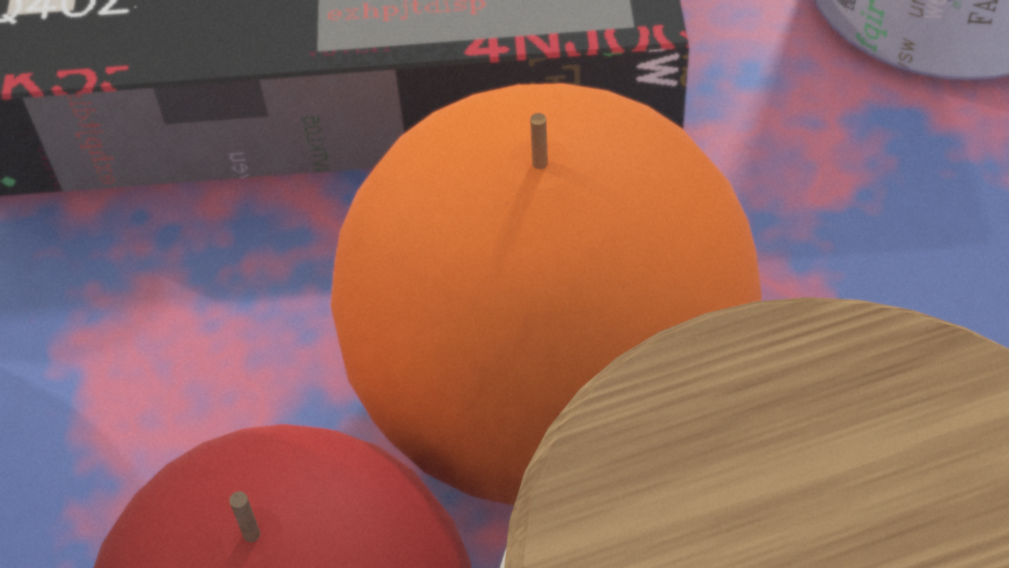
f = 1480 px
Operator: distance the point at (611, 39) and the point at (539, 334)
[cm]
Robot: About 10.0 cm
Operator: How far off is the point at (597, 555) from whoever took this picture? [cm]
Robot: About 14.0 cm
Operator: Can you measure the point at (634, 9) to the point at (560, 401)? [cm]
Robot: About 11.3 cm
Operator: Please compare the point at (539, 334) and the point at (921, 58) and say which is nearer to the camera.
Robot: The point at (539, 334)
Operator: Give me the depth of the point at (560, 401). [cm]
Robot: About 22.8 cm
